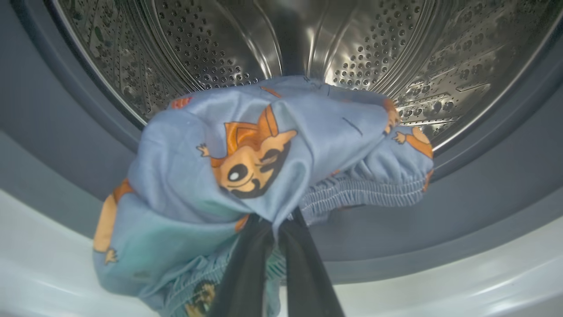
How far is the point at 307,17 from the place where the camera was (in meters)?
0.34

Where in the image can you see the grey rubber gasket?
(395, 233)

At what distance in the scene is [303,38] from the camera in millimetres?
352

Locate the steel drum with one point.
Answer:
(373, 57)

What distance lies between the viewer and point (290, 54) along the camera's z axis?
36.6 centimetres

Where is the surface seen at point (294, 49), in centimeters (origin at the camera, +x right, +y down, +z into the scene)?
(2.1, -17.5, 36.2)

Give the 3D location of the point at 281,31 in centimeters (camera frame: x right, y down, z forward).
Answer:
(-0.1, -19.9, 34.5)

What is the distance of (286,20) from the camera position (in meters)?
0.34

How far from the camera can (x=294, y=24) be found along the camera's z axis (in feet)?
1.11

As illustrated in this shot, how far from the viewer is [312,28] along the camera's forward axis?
1.132 ft

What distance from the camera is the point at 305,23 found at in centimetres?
34.0

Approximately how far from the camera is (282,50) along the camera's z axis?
36.3 cm
